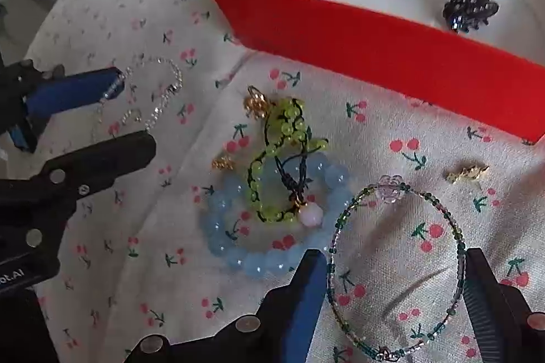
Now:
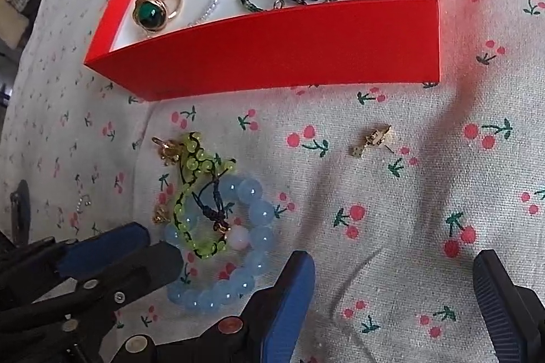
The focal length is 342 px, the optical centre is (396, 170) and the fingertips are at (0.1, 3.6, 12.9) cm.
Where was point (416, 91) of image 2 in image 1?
[516, 144]
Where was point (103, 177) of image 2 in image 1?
[166, 100]
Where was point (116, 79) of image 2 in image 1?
[226, 12]
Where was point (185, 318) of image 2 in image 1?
[220, 273]
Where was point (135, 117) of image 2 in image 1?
[225, 56]
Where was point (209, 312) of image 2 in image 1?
[251, 275]
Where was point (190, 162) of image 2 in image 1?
[285, 126]
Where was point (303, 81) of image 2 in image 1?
[419, 96]
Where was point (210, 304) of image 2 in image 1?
[256, 267]
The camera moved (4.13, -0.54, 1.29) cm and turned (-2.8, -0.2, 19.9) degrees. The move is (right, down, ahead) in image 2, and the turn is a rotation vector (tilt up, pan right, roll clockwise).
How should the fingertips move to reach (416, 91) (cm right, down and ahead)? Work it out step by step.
Same point in image 1: (516, 144)
Lens distortion: small
Without the rotation = (516, 144) rotated by (2.8, 0.2, -19.9) degrees = (499, 87)
Disparity in x = 499 - 416 = 83 px
Pixels from centre = 499 - 396 = 103 px
Depth = (focal length · move right - pixels from centre · move ahead) / disparity = (342 · 4.13 - 103 · 1.29) / 83 = (1412.46 - 132.87) / 83 = 1279.59 / 83 = 15.4 cm
Right of the camera = (x - centre x) · depth / focal length = (416 - 396) · 15.4 / 342 = 0.9 cm
Down from the camera = (y - centre y) · depth / focal length = (91 - 170) · 15.4 / 342 = -3.6 cm
Offset = (right, down, depth) - fingertips = (0.9, -3.6, 15.4) - (0.1, 3.6, 12.9) = (0.8, -7.2, 2.5) cm
Is that point where the fingertips would close? no
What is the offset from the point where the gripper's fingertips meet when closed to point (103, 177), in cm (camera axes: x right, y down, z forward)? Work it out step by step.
Same point in image 1: (166, 100)
Lens distortion: too large to triangulate
Depth ≈ 16.4 cm
Right of the camera ≈ -19.3 cm
Down from the camera ≈ 0.4 cm
Offset = (right, down, depth) - fingertips = (-19.3, 0.4, 16.4) - (0.1, 3.6, 12.9) = (-19.4, -3.2, 3.5) cm
Is that point where the fingertips would close? no
